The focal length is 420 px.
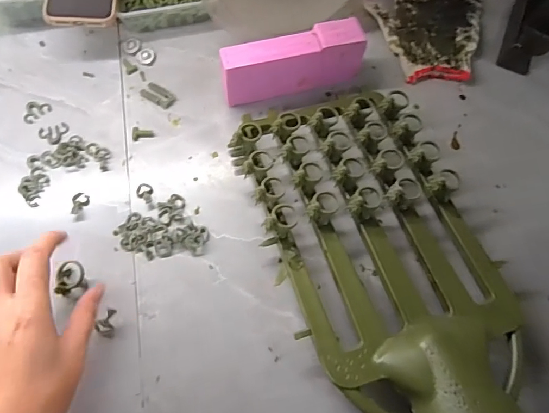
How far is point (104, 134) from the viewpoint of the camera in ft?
1.52

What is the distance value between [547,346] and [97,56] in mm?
576

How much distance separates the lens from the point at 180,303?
15.73 inches

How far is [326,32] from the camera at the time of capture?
0.45 meters

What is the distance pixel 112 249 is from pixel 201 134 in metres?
0.16

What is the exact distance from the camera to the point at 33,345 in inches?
11.27

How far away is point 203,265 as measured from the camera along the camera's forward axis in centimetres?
41.9

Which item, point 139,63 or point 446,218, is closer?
point 446,218

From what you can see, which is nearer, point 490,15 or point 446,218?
point 446,218

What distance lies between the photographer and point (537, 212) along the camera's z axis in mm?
470

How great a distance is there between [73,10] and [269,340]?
0.41 metres

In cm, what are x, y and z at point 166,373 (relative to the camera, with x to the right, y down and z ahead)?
(-9.6, 14.2, 38.2)

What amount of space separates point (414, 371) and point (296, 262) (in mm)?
123

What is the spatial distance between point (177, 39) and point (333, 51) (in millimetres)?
213

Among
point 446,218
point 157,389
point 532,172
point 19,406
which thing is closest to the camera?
point 19,406

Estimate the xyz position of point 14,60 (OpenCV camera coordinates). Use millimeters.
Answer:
(-327, -183, 489)

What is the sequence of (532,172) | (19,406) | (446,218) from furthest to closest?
(532,172) > (446,218) > (19,406)

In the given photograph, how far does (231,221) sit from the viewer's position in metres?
0.44

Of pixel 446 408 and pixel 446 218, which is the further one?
pixel 446 218

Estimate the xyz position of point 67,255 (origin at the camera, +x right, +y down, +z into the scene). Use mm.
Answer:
(-207, 46, 413)

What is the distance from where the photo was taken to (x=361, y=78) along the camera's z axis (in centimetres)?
52.6

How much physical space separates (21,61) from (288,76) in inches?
13.17

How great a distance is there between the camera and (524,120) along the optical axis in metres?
0.51
